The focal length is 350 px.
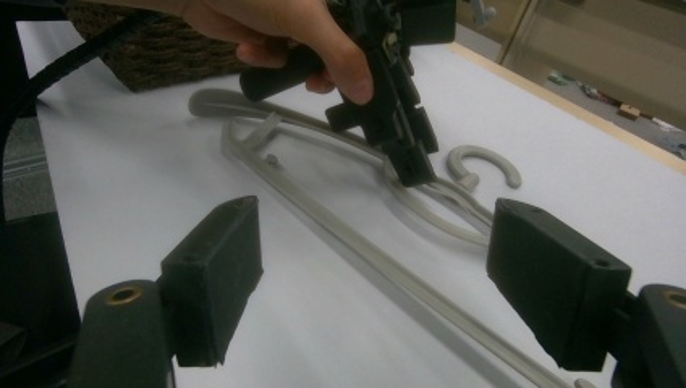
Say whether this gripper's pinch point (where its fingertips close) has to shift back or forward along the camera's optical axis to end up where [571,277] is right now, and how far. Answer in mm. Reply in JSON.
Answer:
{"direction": "back", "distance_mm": 40}

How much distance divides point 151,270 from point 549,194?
30.0 centimetres

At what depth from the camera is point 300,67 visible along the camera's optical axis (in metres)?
0.23

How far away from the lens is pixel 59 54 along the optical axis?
1.117ft

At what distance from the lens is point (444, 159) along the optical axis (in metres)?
0.31

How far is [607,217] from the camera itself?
11.18 inches

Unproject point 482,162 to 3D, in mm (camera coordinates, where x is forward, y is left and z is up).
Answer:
(316, -126, 28)

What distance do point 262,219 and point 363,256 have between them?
0.227 ft

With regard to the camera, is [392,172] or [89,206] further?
[392,172]

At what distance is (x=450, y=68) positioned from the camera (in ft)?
1.51

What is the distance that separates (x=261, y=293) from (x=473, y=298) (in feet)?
0.40

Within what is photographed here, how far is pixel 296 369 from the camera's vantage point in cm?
16.5

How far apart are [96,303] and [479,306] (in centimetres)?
19.5

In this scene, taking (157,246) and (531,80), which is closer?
(157,246)

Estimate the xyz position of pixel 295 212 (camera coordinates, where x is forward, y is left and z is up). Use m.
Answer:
(0.237, 0.032, -0.013)

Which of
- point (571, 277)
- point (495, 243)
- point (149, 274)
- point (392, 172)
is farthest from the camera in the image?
point (392, 172)

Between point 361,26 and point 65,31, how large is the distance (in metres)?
0.36

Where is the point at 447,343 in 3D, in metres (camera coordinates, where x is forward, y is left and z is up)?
(0.185, -0.055, -0.079)

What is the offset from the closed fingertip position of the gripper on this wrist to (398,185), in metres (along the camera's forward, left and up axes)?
(0.155, -0.034, 0.013)

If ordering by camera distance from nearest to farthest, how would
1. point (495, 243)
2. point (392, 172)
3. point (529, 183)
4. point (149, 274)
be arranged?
1. point (495, 243)
2. point (149, 274)
3. point (392, 172)
4. point (529, 183)

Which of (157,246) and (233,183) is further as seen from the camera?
(233,183)

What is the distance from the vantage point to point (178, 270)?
6.6 centimetres

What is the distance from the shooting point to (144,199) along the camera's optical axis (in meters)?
0.23

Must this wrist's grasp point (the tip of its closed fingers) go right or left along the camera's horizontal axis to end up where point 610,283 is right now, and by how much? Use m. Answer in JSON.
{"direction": "right", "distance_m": 0.044}

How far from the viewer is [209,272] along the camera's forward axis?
6.7 centimetres

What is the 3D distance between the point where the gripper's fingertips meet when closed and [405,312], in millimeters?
105

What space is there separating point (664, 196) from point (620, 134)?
0.13 m
